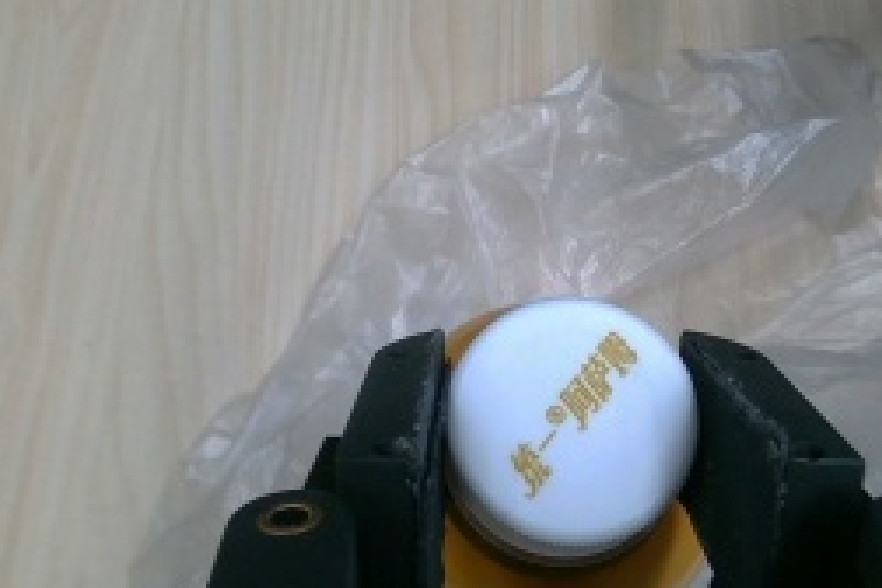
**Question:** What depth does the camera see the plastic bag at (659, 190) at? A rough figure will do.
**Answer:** Somewhere near 28 centimeters.

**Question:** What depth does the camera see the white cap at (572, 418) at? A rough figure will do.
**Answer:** Somewhere near 9 centimeters.

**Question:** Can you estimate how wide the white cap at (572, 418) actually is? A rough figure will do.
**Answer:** I'd put it at 3 centimeters.

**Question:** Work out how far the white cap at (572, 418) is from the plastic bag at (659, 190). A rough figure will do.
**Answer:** They're about 21 centimeters apart.

